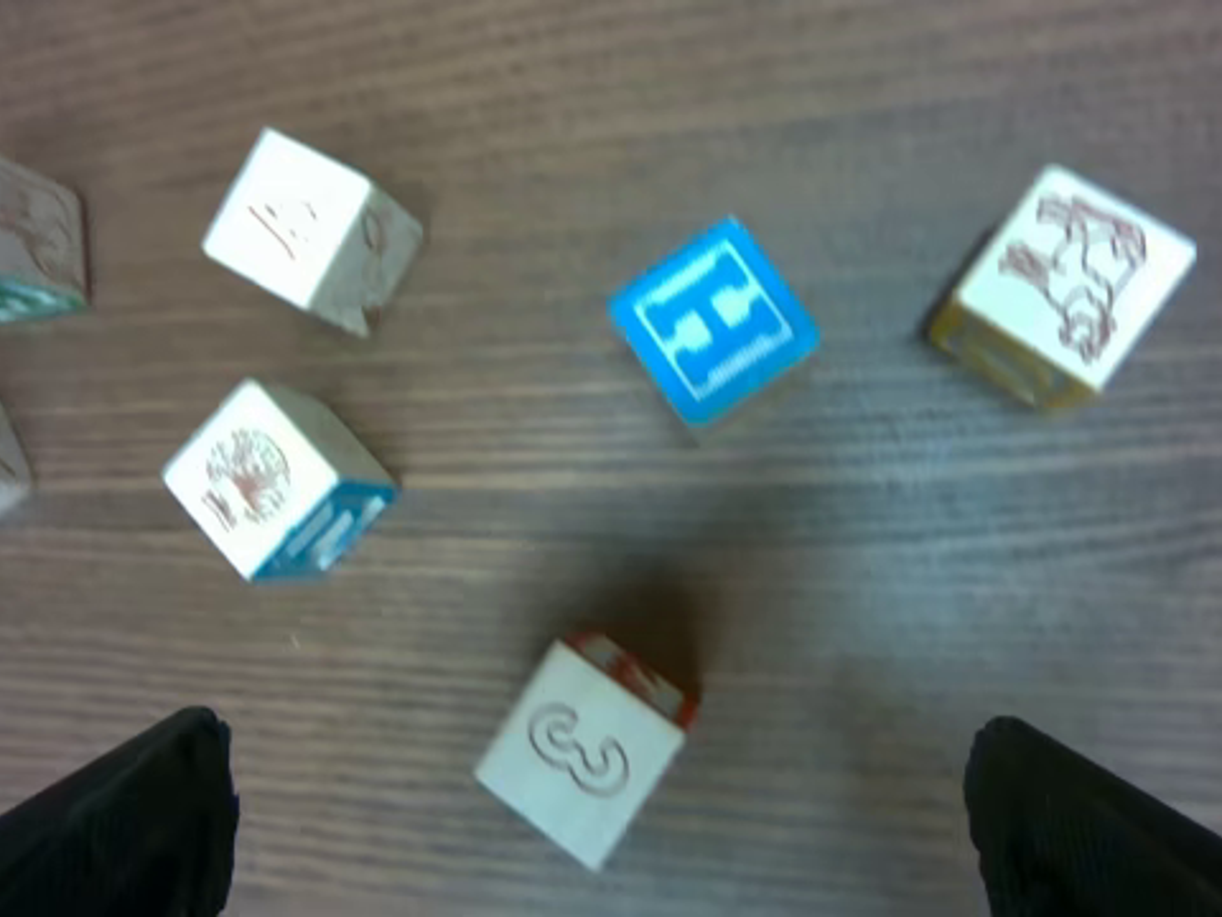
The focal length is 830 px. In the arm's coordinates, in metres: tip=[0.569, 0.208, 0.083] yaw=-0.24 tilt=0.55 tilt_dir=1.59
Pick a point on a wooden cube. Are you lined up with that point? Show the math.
Wooden cube: at (589, 739)
Spot straight below the gripper: (685, 654)
Gap right in the picture: about -0.016 m
Gap up in the picture: about -0.012 m
Picture right, in the arm's axes = (cos(yaw), sin(yaw)) = (cos(-0.24), sin(-0.24)) = (0.971, -0.238)
Picture up, in the arm's axes = (-sin(yaw), cos(yaw)) = (0.238, 0.971)
Move = gap right * picture right + gap up * picture up = -0.016 * (0.971, -0.238) + (-0.012) * (0.238, 0.971) = (-0.018, -0.008) m
Goal = tip + move = (0.569, 0.208) + (-0.018, -0.008) = (0.551, 0.200) m
Distance to move = sqrt((-0.018)^2 + (-0.008)^2) = 0.01970 m
Lined up (within 0.02 m)? 0.01970 < 0.02, so yes
